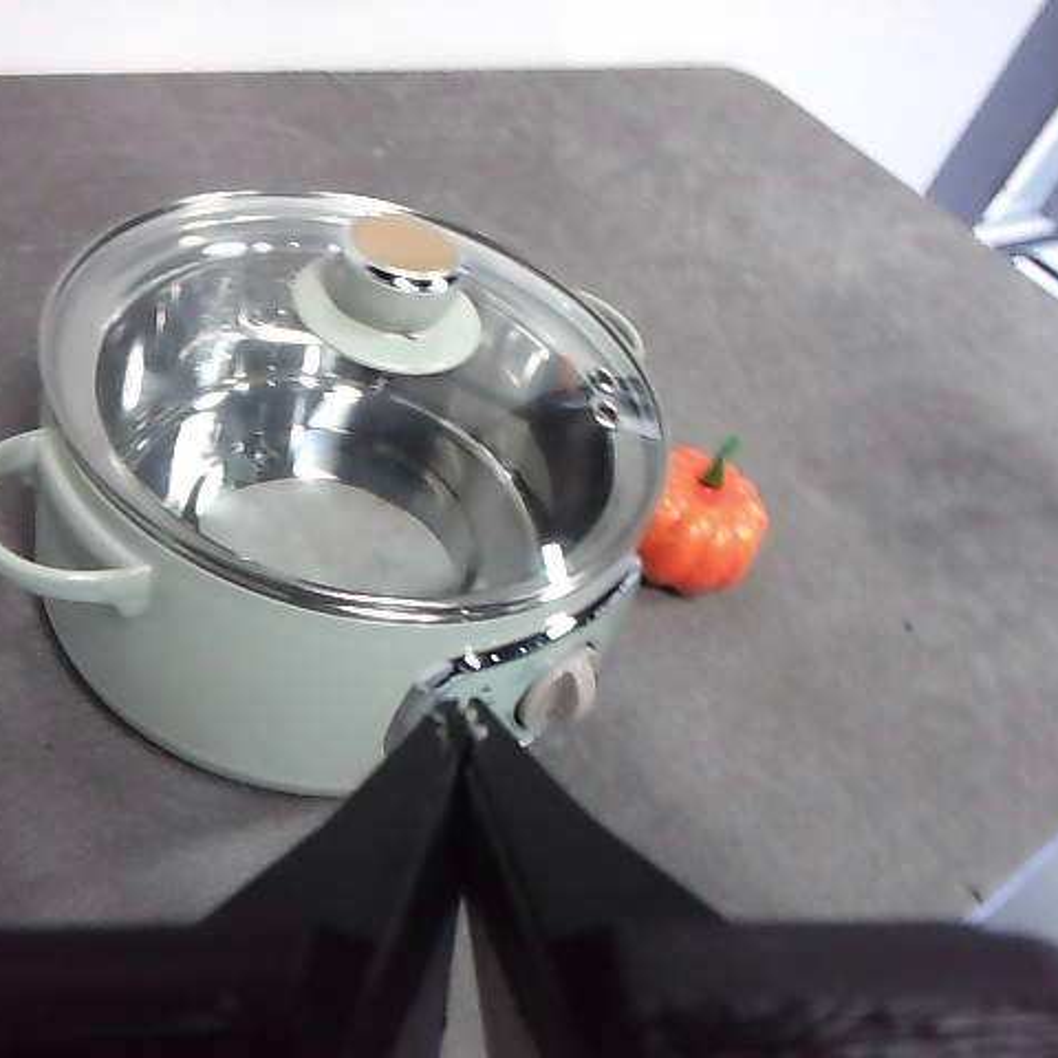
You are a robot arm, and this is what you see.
Is the lid located at (333, 395)'s center x pixel coordinate less than the orange pumpkin located at (704, 534)'s?
A: no
B: yes
=> B
Would the orange pumpkin located at (704, 534) have to move leftward in the image to sit directly above or below the lid located at (333, 395)?
A: yes
B: no
=> A
Which direction should the orange pumpkin located at (704, 534) be pushed, toward the camera or away from the camera, so it ends up the same distance from the lens as the pot side handle located at (122, 585)?
A: away from the camera
B: toward the camera
=> B
